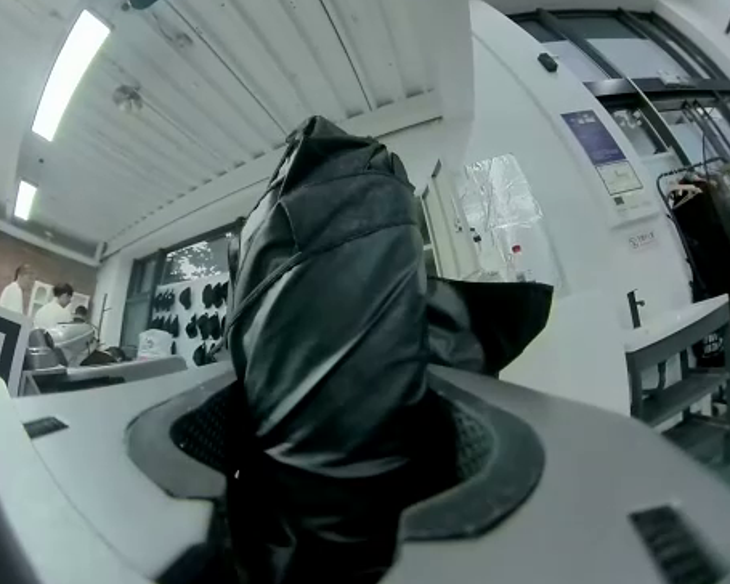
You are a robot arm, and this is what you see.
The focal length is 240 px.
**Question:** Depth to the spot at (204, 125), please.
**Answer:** That's 141.7 centimeters.

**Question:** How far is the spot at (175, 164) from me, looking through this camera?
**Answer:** Approximately 173.7 centimeters.

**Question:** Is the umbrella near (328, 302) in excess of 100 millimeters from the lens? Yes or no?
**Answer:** No.

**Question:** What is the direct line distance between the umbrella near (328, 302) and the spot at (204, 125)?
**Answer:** approx 229.3 centimeters

